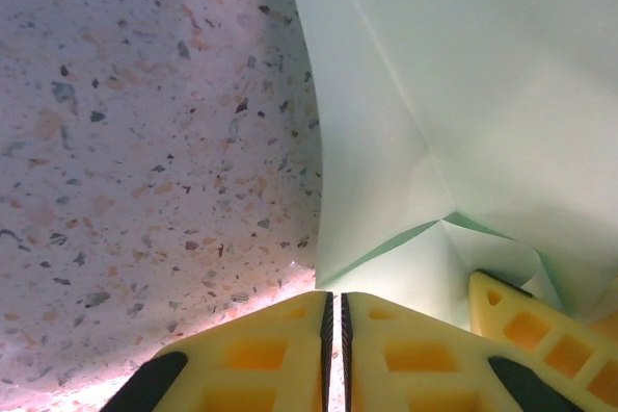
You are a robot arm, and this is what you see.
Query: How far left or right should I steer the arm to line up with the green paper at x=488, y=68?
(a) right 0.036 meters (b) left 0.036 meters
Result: a
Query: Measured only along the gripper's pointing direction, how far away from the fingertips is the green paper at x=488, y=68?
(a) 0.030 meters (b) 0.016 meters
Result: a
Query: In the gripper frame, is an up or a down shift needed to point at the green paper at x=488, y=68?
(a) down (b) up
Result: b
